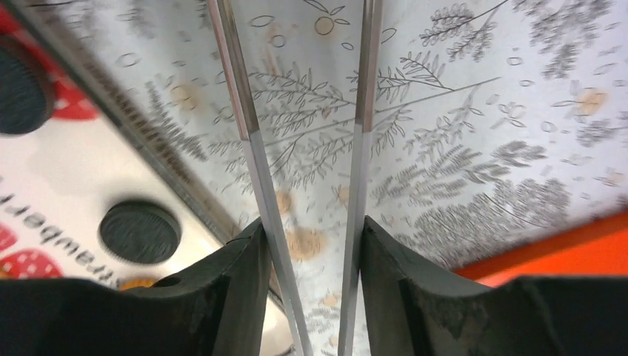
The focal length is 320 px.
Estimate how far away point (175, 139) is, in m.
0.173
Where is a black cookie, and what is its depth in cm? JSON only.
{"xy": [140, 229], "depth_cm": 18.7}
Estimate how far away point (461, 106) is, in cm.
17.3
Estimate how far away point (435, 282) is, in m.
0.072
